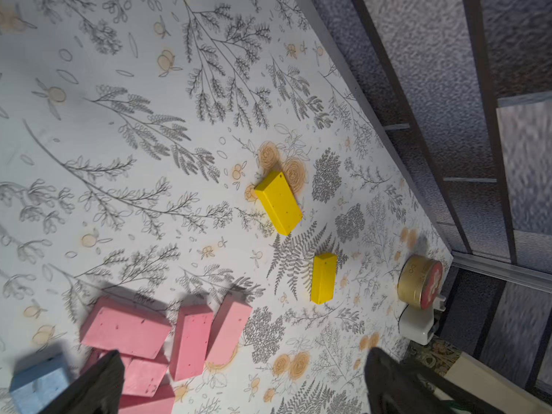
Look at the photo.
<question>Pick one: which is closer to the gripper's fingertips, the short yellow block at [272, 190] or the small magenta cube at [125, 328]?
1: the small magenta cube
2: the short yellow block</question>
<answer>1</answer>
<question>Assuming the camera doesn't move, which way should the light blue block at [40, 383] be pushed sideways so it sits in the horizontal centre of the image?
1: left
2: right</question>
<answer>2</answer>
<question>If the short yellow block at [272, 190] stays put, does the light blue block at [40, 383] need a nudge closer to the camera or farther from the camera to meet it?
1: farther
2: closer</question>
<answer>1</answer>
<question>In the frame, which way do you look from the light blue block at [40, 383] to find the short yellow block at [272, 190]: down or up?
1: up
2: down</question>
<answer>1</answer>
